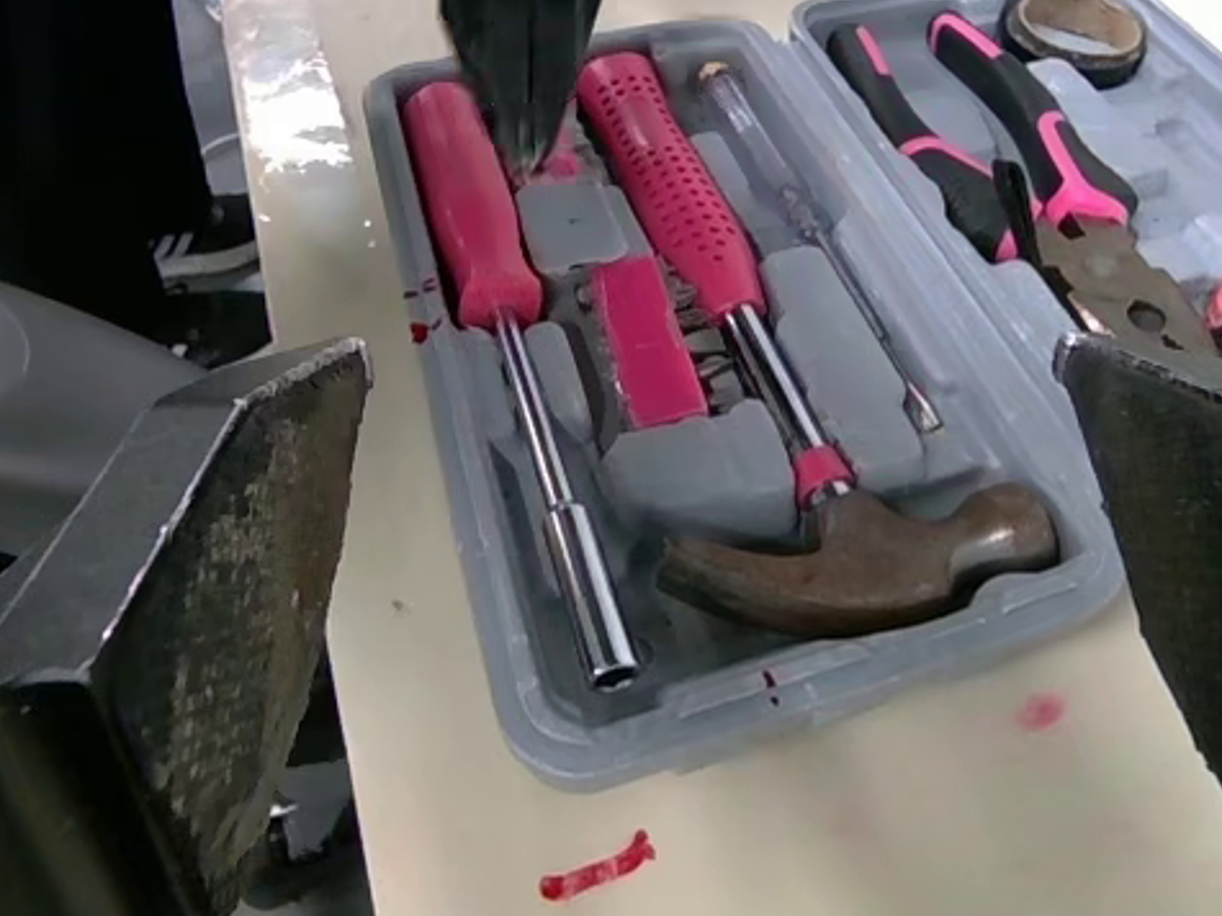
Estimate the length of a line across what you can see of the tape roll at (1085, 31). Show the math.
Physical span ≈ 4.3 cm
Edge pixels: (1008, 2), (1142, 54)
Span in the image = sqrt((1142 - 1008)^2 + (54 - 2)^2) = 144 px
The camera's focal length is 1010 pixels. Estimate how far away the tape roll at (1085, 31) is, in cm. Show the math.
Depth = focal length * physical span / span in the image = 1010 * 4.3 / 144 = 30.2 cm
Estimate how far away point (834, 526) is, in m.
0.19
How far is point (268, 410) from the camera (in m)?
0.08
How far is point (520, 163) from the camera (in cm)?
19.7
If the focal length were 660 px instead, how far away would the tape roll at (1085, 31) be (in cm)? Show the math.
Depth = focal length * physical span / span in the image = 660 * 4.3 / 144 = 19.7 cm
